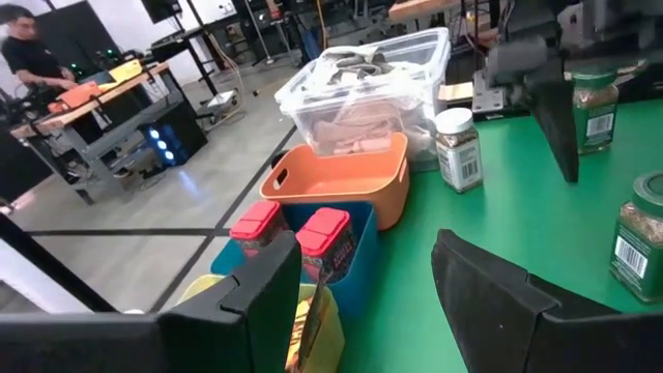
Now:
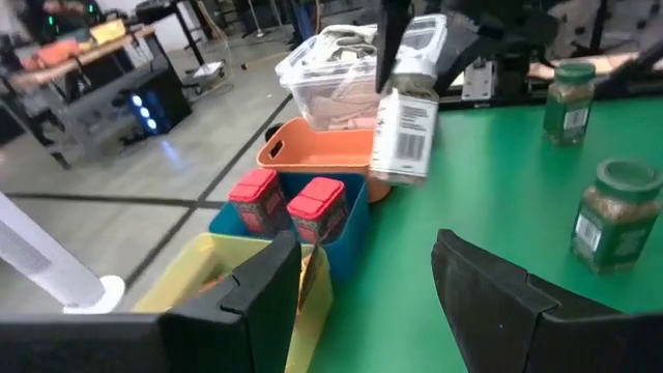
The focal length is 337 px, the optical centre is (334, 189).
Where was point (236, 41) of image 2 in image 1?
[247, 70]
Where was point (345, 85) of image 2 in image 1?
[347, 108]
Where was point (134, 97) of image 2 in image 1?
[151, 132]
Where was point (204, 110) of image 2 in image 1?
[219, 138]
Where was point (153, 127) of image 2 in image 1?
[171, 159]
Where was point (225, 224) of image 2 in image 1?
[227, 263]
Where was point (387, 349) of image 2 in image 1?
out of view
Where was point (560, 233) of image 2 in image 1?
[598, 257]
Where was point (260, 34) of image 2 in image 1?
[270, 61]
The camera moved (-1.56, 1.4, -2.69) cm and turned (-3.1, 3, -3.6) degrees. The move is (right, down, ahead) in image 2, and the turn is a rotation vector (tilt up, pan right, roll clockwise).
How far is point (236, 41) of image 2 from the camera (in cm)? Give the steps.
Match in image 1: (247, 70)
Lens distortion: small
Corrected for the turn = (247, 70) rotated by (3.1, -3, 3.6) degrees = (234, 41)
Disparity in x = 234 − 236 = -2 px, too small to triangulate
Depth by eye ≈ 514.6 cm
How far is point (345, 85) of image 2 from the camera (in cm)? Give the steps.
Match in image 1: (347, 108)
Lens distortion: small
Corrected for the turn = (347, 108) rotated by (3.1, -3, 3.6) degrees = (335, 89)
Disparity in x = 335 − 345 = -10 px
Pixels from centre = 335 − 334 = 1 px
Depth = (focal length × move right − pixels from centre × move ahead) ÷ disparity = (337 × (-1.56) − 1 × (-2.69)) ÷ (-10) = (-525.72 − (-2.69)) ÷ (-10) = -523.03 ÷ (-10) = 52.3 cm
